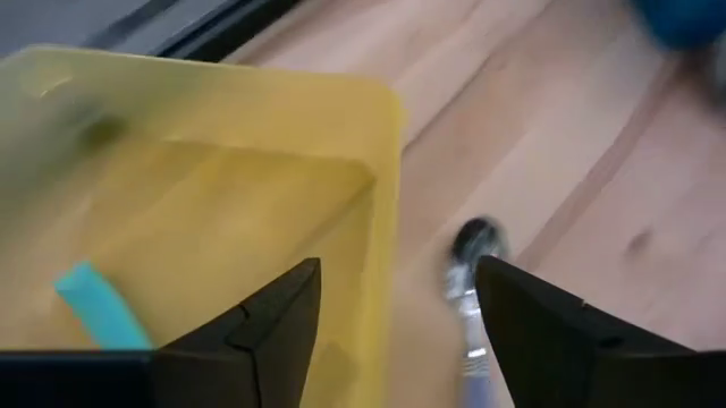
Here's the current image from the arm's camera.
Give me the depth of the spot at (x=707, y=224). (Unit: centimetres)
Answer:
20.9
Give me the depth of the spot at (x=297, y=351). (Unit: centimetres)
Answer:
8.0
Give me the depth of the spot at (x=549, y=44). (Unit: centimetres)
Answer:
24.4
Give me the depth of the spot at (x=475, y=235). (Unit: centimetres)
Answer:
18.7
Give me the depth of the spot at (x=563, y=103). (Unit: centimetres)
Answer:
23.1
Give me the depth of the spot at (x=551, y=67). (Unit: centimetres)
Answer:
23.9
